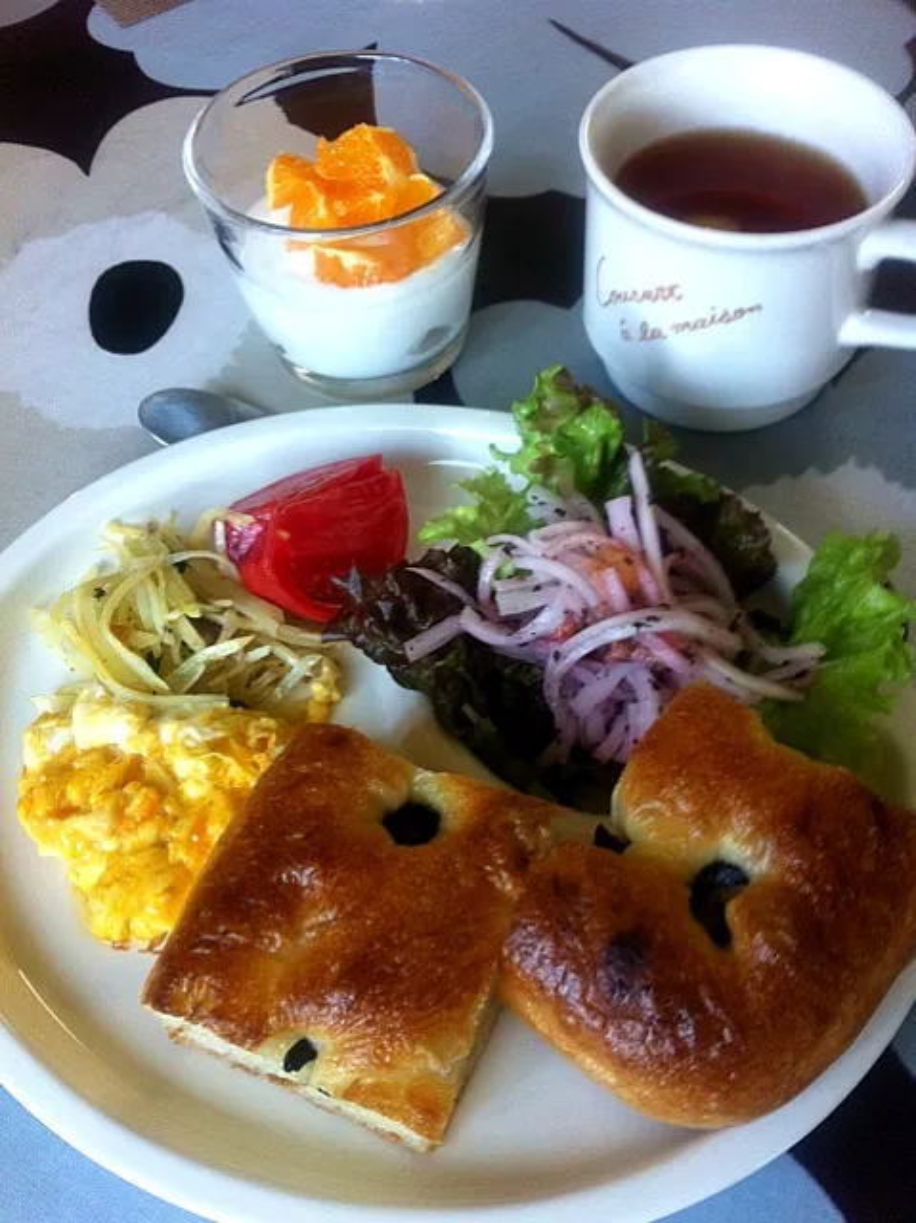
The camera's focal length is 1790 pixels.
### Could you estimate how far the glass cup @ (303, 258) is from the camera?
Looks like 521 millimeters.

### How far is the scrambled egg @ (138, 801) from where the picture was taken?
468 millimeters.

### Of the two, pixel (792, 459) and the square bread roll @ (354, 931), which is closest to the camera?
That would be the square bread roll @ (354, 931).

### Is distance camera to the shredded vegetable @ (616, 620) smaller than 900 millimeters? Write 1 for yes and 0 for no.
1

### Q: distance between the glass cup @ (303, 258) and the scrambled egg @ (138, 801)?
My estimate is 166 millimeters.

### Pixel (148, 14) or pixel (373, 956): which one is nearer the camera?
Pixel (373, 956) is in front.

### From the square bread roll @ (354, 931), how far is the shredded vegetable @ (616, 620)?
Straight line: 112 millimeters.

### What's the distance from my viewpoint to pixel (58, 635)?
It's about 494 millimeters away.

